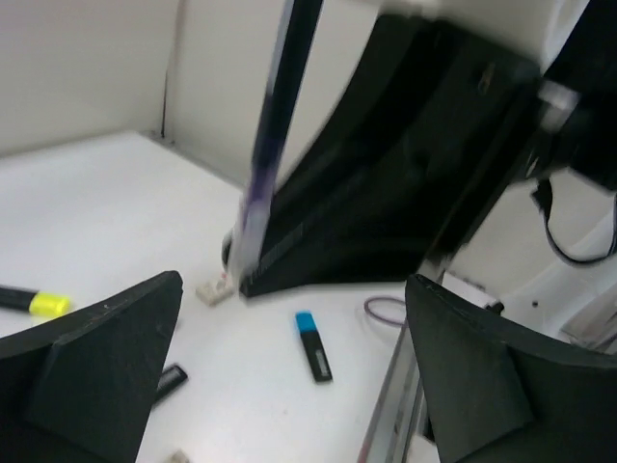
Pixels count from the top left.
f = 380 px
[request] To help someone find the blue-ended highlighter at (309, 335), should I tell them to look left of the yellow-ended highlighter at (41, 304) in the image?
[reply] no
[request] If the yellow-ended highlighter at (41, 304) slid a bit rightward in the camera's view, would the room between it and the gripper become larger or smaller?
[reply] smaller
